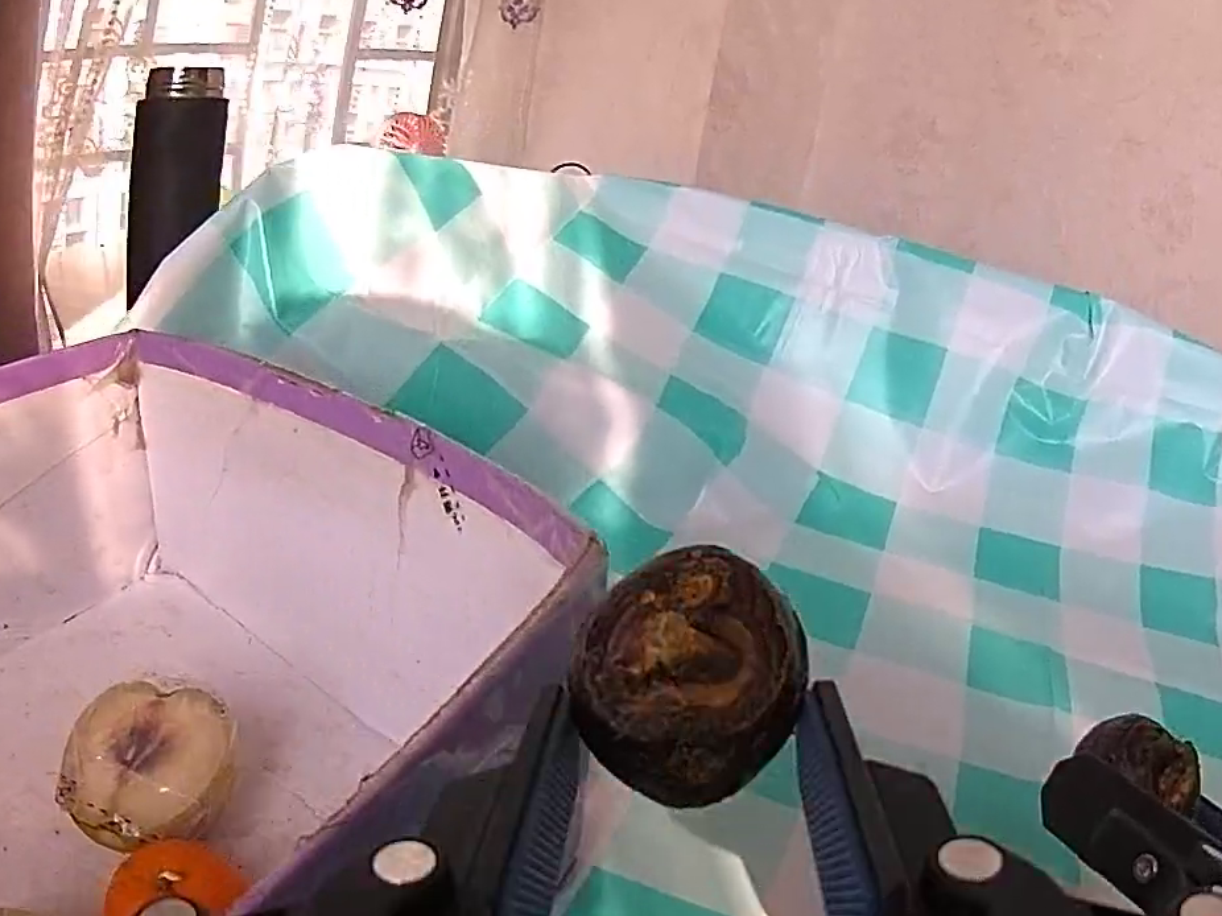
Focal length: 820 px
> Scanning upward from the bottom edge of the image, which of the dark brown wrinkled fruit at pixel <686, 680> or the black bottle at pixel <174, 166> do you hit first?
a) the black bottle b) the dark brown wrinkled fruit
b
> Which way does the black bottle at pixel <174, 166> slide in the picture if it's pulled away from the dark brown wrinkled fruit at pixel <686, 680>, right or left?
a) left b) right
a
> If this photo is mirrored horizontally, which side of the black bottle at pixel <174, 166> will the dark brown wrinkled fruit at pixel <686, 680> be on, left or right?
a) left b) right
a
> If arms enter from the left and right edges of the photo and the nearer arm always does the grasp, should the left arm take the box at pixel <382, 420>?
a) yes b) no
a
